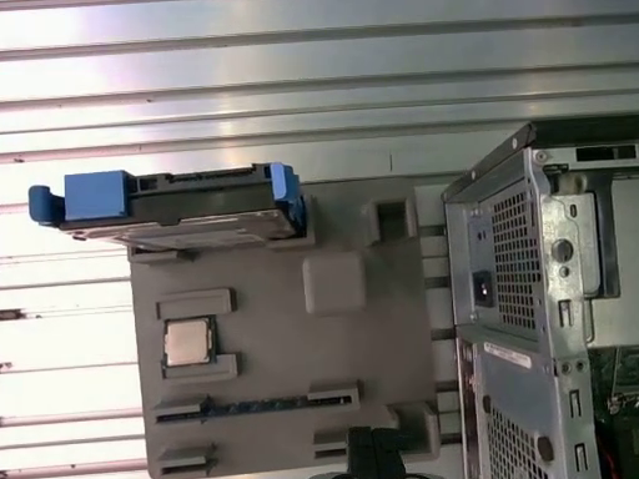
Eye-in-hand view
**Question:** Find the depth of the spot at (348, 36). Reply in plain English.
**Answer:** About 393 mm.

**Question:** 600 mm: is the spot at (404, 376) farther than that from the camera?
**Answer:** no

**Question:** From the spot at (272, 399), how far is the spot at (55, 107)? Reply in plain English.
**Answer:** I get 280 mm.

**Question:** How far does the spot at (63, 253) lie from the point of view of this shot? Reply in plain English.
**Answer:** Roughly 386 mm.

